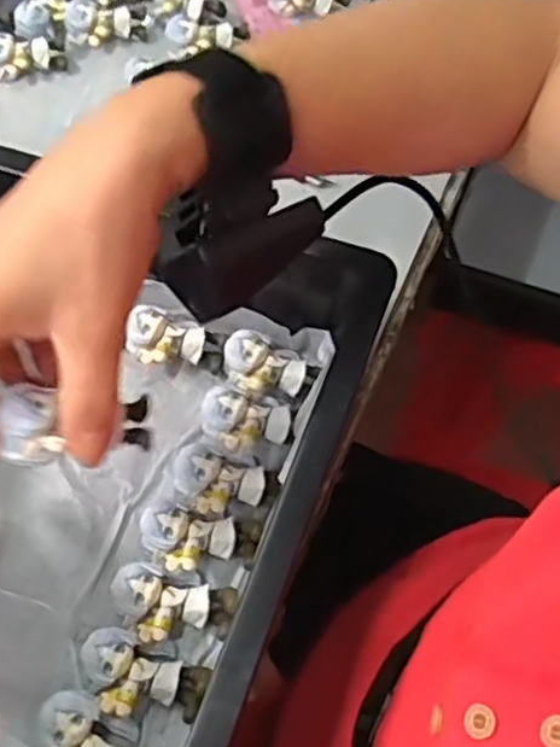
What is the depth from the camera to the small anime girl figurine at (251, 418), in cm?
44.9
